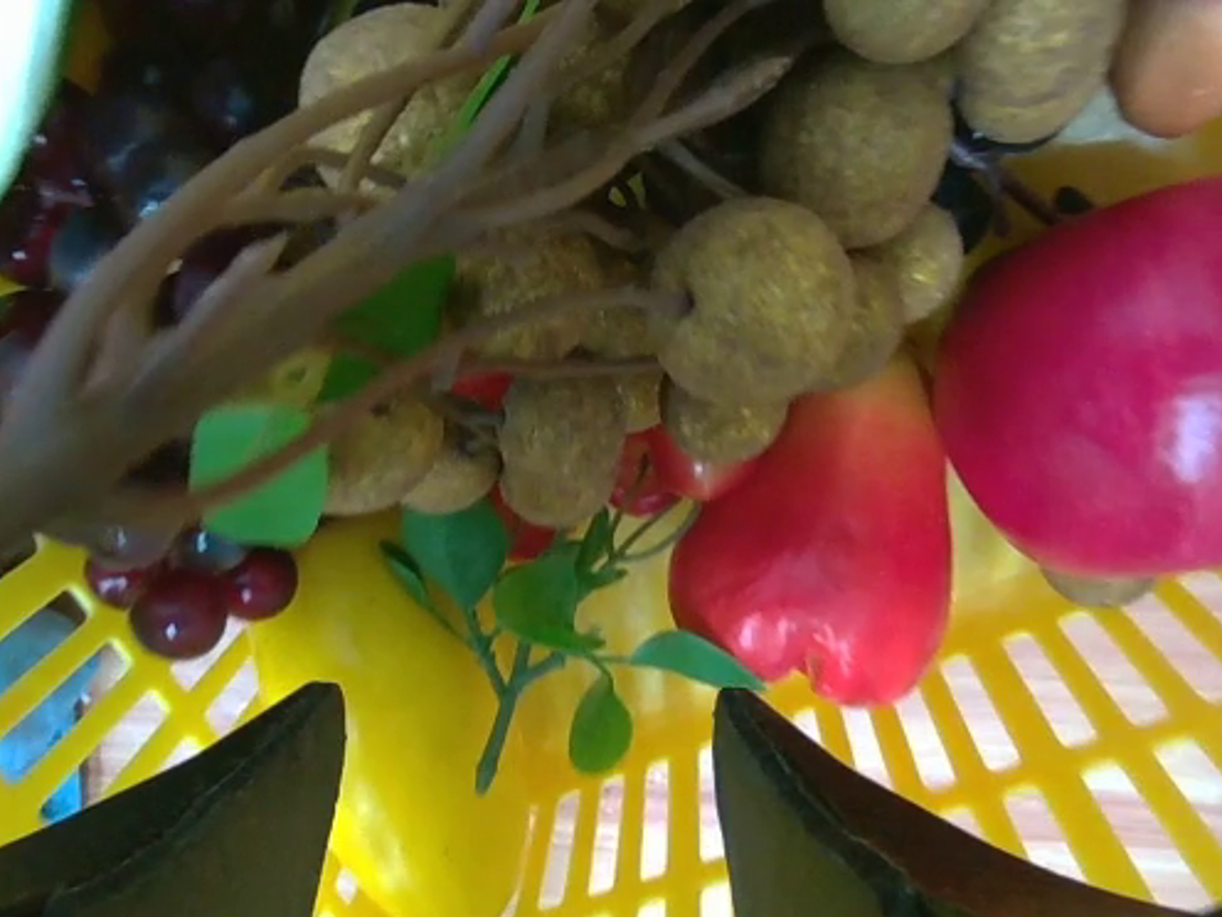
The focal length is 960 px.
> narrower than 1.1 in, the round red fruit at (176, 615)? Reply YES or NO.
YES
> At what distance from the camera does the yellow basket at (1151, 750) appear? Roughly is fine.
About 8 in
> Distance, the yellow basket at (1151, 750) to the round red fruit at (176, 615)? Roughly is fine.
About 8 in
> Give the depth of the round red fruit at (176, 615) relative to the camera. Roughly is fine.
About 7 in
